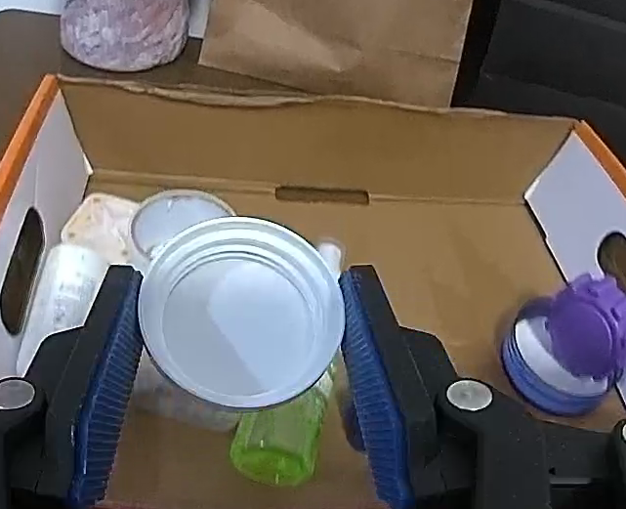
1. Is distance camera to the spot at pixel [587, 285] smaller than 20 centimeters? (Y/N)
N
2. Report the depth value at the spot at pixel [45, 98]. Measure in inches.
Around 10.7 inches.
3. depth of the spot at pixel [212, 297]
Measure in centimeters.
11.9 centimeters.
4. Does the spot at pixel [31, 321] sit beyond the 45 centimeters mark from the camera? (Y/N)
N
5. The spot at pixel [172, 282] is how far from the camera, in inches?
Close to 4.6 inches.
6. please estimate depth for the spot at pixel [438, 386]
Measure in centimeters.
The spot at pixel [438, 386] sits about 8.5 centimeters away.
